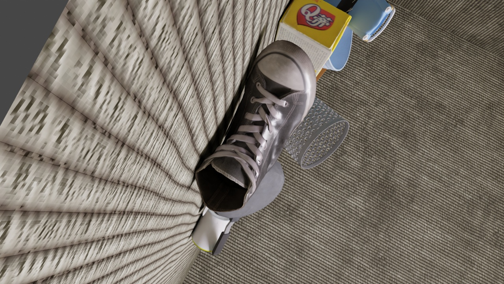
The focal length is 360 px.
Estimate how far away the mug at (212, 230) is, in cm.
95.5
